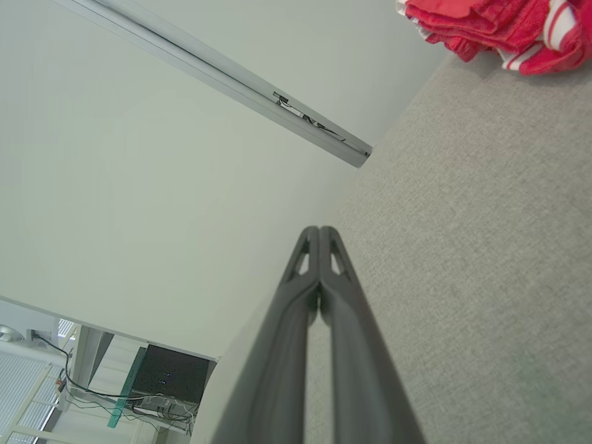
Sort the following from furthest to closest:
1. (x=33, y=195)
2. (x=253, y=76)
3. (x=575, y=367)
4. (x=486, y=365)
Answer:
(x=33, y=195) → (x=253, y=76) → (x=486, y=365) → (x=575, y=367)

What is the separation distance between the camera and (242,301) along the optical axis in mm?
1049

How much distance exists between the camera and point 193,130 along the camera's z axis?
694mm

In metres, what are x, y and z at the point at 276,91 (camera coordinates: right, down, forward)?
(-0.040, -0.276, 0.640)

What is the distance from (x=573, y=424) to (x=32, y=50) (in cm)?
90.5

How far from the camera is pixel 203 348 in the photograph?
121.7 cm

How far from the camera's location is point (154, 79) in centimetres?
63.3

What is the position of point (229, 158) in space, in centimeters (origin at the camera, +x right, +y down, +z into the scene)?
(-15.5, -15.2, 73.1)

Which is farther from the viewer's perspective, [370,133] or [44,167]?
[44,167]

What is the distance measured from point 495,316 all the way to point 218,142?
0.664m

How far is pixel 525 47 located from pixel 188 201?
76.1 centimetres

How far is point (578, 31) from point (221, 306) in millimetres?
1080

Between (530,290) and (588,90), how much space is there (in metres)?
0.122

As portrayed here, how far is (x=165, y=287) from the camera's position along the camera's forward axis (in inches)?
39.98

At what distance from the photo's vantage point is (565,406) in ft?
0.377

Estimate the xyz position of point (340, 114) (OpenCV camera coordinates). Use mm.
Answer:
(98, -239, 661)

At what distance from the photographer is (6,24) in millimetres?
581

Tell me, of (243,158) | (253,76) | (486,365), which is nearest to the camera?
(486,365)

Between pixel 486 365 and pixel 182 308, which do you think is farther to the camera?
pixel 182 308

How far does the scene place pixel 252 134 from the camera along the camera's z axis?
0.694m

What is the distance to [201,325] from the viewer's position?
1.131 meters

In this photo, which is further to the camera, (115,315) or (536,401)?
(115,315)

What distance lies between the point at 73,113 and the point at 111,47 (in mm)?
181
